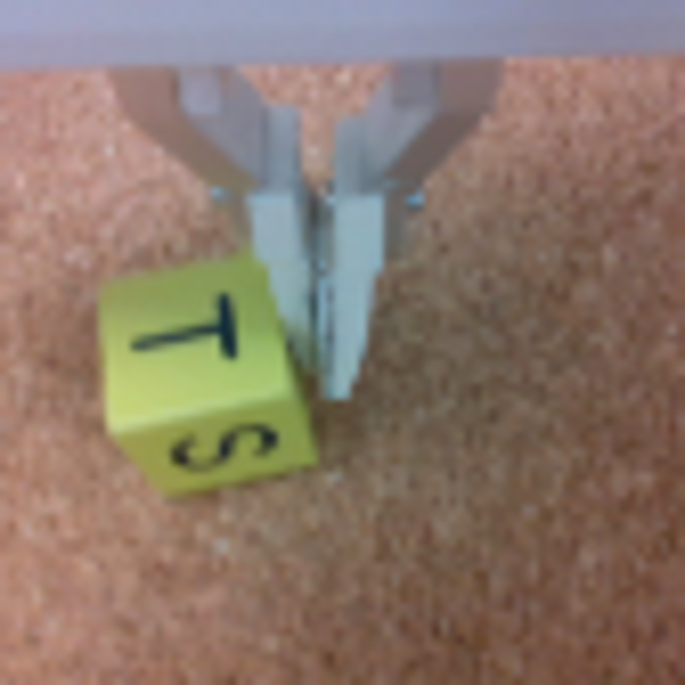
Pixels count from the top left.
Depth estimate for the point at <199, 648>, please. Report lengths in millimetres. 172 mm.
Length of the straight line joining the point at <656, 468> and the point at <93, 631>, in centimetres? 12.1 cm.
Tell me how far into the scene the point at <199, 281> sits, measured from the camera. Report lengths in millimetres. 170 mm.
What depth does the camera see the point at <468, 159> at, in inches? 8.8 in.
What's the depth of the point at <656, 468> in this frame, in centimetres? 18.1 cm.
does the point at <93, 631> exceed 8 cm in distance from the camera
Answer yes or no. Yes.
